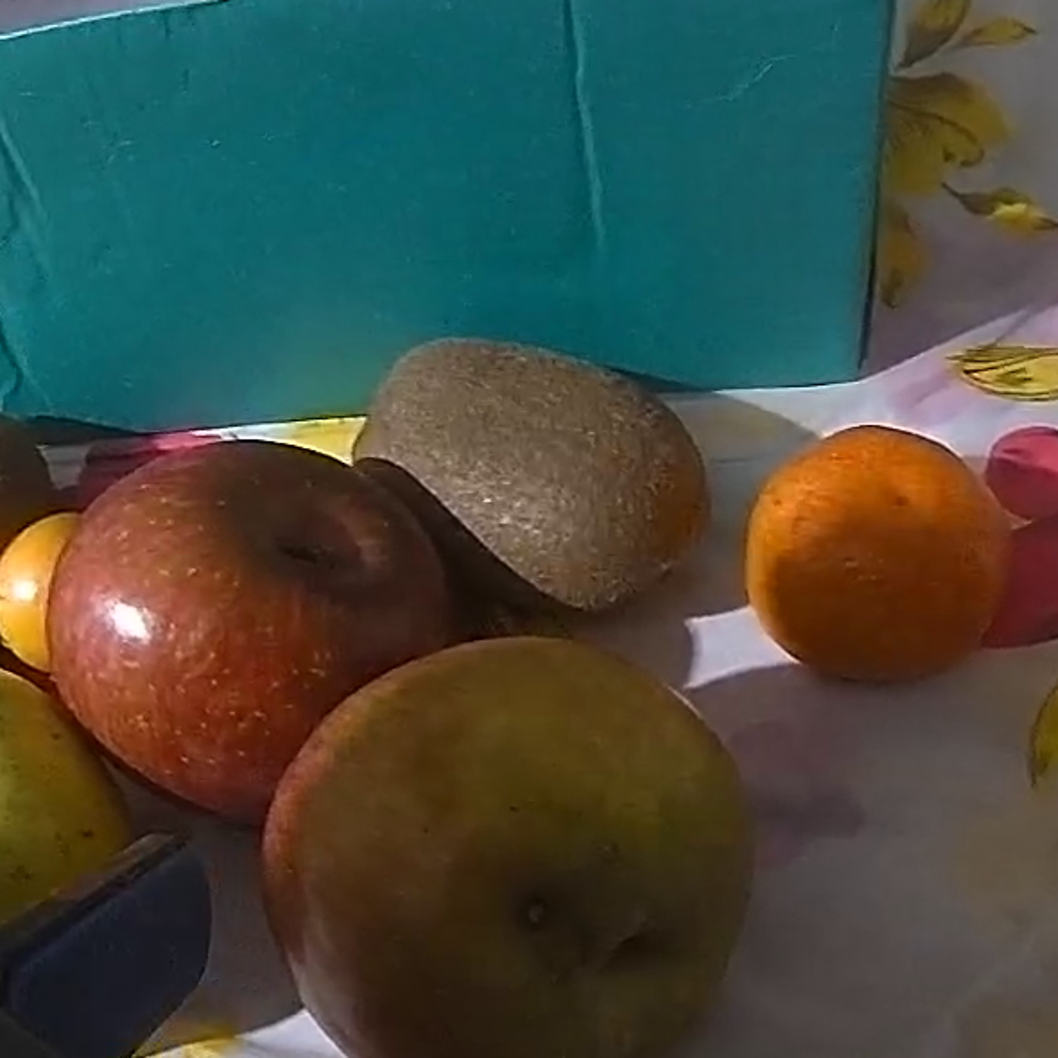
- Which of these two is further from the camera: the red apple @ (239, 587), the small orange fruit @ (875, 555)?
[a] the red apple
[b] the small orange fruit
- b
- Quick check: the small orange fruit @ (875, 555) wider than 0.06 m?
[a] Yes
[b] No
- b
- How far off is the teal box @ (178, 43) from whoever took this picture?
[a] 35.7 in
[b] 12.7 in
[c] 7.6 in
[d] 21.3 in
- c
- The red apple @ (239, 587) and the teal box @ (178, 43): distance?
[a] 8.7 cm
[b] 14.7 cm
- a
